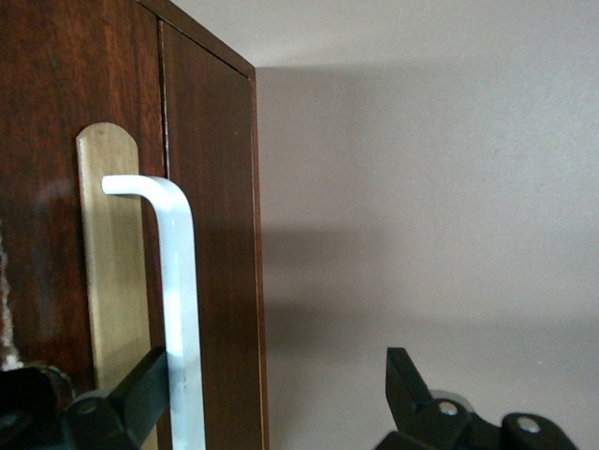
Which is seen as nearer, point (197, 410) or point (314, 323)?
point (197, 410)

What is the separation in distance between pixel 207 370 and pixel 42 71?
17.0cm

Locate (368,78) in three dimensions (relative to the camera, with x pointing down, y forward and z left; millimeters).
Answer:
(-107, 256, -47)

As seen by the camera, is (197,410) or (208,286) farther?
(208,286)

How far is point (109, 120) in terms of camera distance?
14.6 centimetres

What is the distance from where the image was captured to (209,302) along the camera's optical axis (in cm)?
21.9

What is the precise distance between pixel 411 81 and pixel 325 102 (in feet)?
0.20

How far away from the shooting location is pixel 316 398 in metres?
0.29

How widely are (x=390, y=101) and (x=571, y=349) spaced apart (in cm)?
20.2

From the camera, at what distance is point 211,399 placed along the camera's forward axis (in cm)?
21.8

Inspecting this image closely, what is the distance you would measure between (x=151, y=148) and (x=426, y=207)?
7.06 inches

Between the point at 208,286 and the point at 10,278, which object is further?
the point at 208,286

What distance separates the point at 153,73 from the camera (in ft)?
0.56

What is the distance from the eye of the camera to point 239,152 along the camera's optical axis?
0.842 ft

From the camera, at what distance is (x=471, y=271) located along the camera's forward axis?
24.8 centimetres

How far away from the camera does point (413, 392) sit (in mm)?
117

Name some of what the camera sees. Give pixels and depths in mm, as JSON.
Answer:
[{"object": "handle bar", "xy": [179, 310], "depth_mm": 135}]

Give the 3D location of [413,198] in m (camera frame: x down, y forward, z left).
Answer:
(-0.022, 0.255, -0.078)
